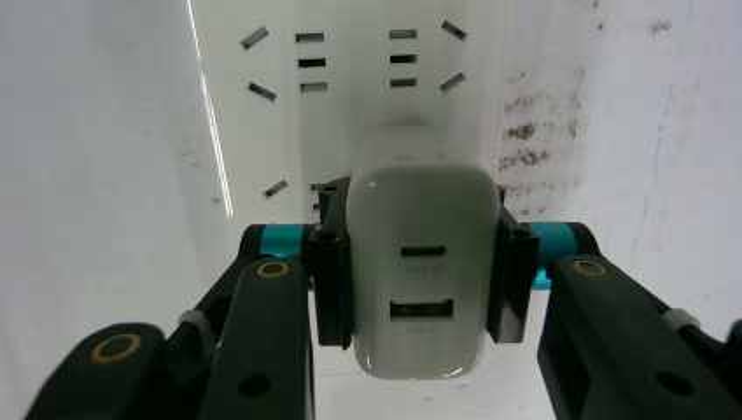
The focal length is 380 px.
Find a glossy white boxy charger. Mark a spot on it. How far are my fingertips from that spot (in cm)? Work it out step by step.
Where the fingertips would meet: at (400, 231), depth ≈ 11.2 cm
Glossy white boxy charger: at (424, 203), depth ≈ 7.5 cm
Forward = object depth − fingertip depth = 7.5 − 11.2 = -3.7 cm
Right of the fingertips ≈ 0.2 cm
Down from the fingertips ≈ -0.8 cm
Distance = √(forward² + right² + down²) = √((-3.7)² + 0.2² + (-0.8)²) = 3.8 cm
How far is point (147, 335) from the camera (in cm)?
5.8
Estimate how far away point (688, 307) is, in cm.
19.1
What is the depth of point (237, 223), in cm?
11.8
